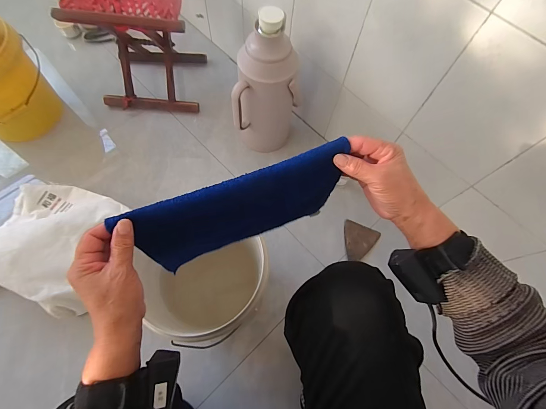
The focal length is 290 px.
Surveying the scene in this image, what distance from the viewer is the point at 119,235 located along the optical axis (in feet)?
1.027

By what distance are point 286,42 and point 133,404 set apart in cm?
71.3

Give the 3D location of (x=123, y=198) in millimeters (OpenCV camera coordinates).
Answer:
(-427, -18, 837)

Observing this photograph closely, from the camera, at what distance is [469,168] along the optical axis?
0.660 meters

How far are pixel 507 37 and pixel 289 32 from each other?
509 mm

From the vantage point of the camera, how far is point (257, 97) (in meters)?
0.751

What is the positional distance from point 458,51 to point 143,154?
0.859 meters

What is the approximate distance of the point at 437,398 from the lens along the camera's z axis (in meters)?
0.747

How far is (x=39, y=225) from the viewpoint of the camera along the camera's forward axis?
2.268ft

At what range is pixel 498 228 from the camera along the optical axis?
0.707 m

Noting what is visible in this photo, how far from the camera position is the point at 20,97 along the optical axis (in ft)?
2.619

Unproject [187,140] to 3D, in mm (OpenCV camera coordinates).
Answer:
(-281, -209, 962)

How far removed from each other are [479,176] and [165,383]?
28.27 inches

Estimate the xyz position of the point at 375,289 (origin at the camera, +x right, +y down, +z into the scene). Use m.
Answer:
(0.135, 0.113, 0.387)

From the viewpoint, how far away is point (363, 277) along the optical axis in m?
0.395

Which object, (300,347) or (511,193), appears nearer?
(300,347)

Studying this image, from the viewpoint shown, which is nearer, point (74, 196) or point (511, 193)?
point (511, 193)

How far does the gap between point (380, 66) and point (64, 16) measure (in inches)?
29.54

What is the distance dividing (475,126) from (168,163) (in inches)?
32.06

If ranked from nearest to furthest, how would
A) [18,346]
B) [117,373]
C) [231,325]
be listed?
[117,373] < [231,325] < [18,346]

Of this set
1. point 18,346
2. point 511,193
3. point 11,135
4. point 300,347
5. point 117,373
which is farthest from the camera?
point 11,135

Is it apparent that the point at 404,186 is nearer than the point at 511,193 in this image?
Yes

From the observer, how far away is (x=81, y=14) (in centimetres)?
69.9
